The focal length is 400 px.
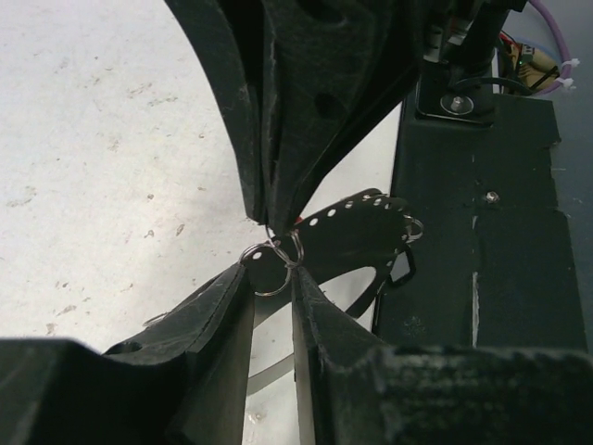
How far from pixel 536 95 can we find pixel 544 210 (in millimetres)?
144

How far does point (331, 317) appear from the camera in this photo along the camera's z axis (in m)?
0.093

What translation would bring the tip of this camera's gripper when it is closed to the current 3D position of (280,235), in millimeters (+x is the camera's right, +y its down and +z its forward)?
(4, -14, 4)

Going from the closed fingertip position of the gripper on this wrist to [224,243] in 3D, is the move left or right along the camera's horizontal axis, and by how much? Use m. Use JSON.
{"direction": "left", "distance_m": 0.045}

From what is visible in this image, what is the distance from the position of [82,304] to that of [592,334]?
35.0 cm

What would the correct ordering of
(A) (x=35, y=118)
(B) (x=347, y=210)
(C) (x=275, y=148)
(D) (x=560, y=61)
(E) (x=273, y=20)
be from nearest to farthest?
(E) (x=273, y=20) → (C) (x=275, y=148) → (B) (x=347, y=210) → (A) (x=35, y=118) → (D) (x=560, y=61)

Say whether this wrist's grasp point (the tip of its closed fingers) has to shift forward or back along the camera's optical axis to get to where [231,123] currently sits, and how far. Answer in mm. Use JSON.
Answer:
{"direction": "back", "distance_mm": 29}

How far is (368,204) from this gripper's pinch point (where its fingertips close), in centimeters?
6.2

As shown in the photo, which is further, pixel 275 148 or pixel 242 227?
pixel 242 227

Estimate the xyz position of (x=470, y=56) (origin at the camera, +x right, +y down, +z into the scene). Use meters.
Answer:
(0.168, -0.161, 0.394)

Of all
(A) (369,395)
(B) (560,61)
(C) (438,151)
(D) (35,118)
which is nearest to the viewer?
(A) (369,395)

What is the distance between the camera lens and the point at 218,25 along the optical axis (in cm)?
8.7

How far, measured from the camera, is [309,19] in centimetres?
7.1

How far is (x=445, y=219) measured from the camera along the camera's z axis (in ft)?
1.046

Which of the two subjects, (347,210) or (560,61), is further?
(560,61)

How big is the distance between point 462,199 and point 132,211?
27.0 cm

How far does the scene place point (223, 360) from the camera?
0.278ft

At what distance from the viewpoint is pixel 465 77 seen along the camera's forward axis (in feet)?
1.321

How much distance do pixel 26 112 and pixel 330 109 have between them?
1.378 ft

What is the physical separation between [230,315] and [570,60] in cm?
48.1

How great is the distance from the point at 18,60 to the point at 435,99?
18.00 inches

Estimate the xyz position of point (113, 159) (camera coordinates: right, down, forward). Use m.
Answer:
(-0.166, -0.057, 0.357)

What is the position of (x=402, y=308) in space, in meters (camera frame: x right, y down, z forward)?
(0.073, 0.059, 0.279)

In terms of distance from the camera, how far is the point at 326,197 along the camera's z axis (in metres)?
0.333

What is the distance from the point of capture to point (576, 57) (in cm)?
43.3

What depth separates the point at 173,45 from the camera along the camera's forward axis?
45.4 cm

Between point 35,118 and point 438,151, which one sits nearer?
point 438,151
